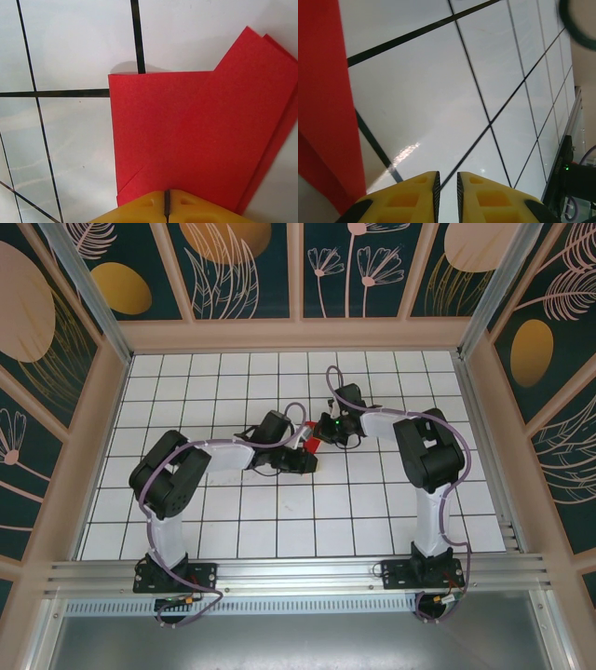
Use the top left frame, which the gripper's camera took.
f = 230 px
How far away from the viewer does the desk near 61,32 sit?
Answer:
4.8in
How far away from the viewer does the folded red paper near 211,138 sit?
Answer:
2.9in
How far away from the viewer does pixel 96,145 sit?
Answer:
4.8in
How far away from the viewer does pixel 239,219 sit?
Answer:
2.5in
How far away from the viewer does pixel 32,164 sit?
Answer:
7.6in
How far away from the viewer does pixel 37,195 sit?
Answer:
7.9in
